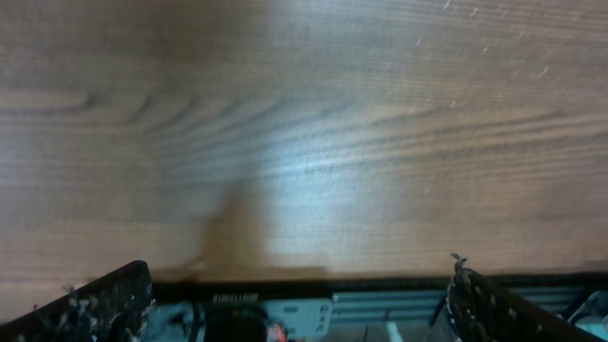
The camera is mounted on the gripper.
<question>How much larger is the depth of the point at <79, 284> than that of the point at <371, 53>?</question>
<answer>The depth gap between the point at <371, 53> and the farther point at <79, 284> is 10.5 centimeters.</answer>
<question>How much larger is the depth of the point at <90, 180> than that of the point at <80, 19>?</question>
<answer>The depth gap between the point at <80, 19> and the farther point at <90, 180> is 6.3 centimeters.</answer>
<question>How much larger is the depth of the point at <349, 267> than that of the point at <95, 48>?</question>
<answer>The depth gap between the point at <95, 48> and the farther point at <349, 267> is 13.8 centimeters.</answer>
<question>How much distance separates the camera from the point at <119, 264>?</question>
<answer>The distance from the camera to the point at <119, 264> is 30.6 centimeters.</answer>
